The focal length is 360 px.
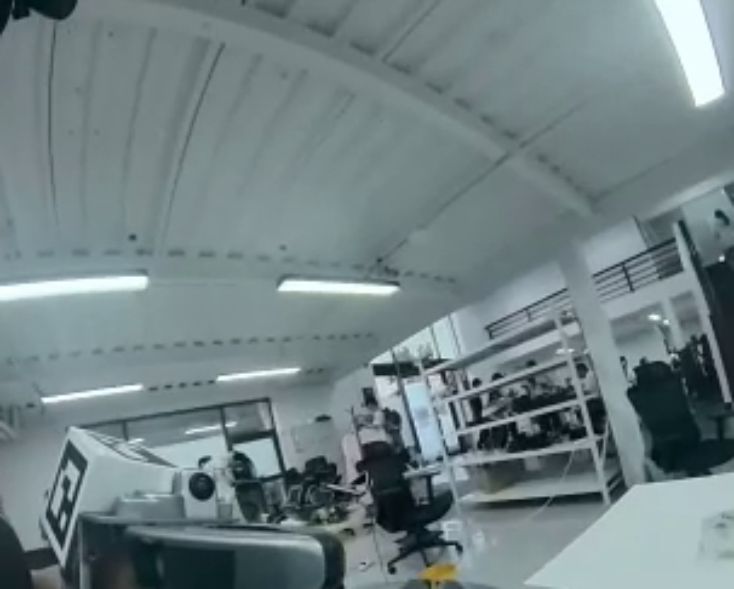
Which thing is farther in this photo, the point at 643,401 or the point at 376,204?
the point at 376,204

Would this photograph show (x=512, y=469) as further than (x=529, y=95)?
Yes

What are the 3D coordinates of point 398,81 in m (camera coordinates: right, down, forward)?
(0.125, -1.089, 1.845)

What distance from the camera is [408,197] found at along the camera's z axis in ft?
9.42

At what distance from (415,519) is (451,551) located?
461 mm

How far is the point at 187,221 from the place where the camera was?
249.0 centimetres

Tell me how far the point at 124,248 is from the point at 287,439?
332.8 cm

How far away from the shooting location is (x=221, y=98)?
1.78 metres

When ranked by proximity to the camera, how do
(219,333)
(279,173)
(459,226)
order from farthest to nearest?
(219,333) > (459,226) > (279,173)

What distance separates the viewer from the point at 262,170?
7.531 ft

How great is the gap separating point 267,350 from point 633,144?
4.61 m

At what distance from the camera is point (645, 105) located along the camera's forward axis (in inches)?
83.41

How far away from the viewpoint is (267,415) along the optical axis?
5174mm

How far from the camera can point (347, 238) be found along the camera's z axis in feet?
10.59

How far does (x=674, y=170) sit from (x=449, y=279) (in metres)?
2.63

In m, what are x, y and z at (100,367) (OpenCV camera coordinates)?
(-3.024, 0.636, 3.773)

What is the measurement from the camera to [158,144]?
6.210 feet

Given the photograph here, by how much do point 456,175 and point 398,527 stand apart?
9.001ft

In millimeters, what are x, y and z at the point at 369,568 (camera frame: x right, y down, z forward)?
(-66, 2313, 2575)

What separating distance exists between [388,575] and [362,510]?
1.14 metres

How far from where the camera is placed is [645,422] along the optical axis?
1.89 meters

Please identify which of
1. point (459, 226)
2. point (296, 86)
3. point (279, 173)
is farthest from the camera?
point (459, 226)

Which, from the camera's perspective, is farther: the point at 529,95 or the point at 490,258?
the point at 490,258
